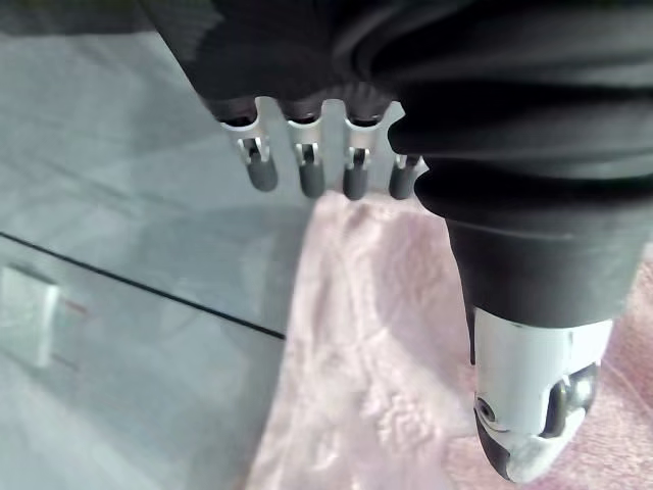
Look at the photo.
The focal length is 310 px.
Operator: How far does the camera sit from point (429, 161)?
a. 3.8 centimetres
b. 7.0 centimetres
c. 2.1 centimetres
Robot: b
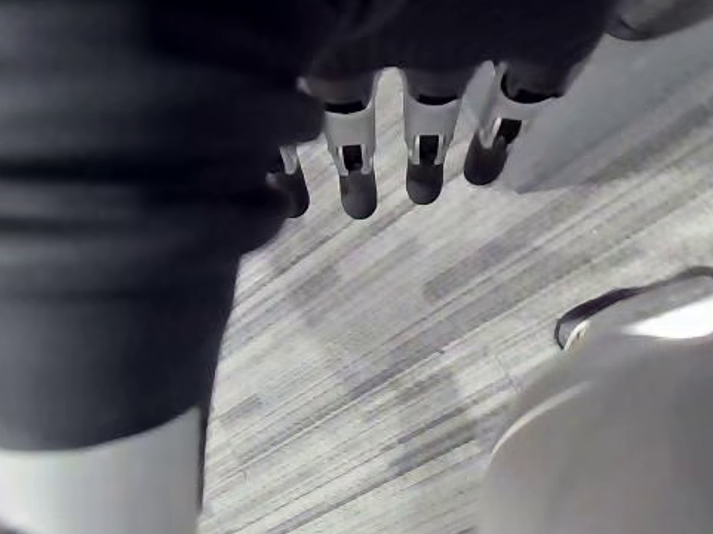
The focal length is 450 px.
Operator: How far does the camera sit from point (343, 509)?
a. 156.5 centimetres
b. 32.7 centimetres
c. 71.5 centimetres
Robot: c
